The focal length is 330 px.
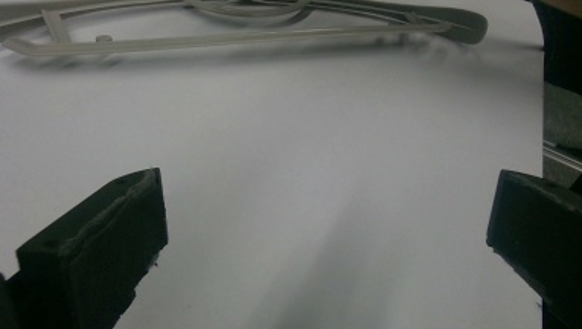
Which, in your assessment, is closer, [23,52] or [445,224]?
[445,224]

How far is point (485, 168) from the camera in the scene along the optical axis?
231 mm

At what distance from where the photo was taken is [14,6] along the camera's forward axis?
0.887 feet

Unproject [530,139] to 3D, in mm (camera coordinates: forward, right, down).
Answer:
(257, 191, -20)

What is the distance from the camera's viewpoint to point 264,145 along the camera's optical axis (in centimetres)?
21.6

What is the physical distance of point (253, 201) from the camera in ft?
0.624

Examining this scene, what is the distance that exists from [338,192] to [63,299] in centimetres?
16.1

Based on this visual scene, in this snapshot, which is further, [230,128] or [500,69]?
[500,69]

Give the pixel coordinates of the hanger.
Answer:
[241,38]

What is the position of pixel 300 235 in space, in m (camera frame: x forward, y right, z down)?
(0.182, 0.005, 0.039)

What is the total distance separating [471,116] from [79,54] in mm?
306

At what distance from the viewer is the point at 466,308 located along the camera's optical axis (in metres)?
0.170

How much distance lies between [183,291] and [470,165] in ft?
0.660

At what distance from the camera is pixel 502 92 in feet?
0.945

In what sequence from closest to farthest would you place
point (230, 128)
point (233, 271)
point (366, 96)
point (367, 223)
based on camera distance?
point (233, 271) → point (367, 223) → point (230, 128) → point (366, 96)

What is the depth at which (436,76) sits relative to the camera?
0.288m

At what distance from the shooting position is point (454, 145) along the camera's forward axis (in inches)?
9.47

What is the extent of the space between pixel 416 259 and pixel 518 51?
282 millimetres
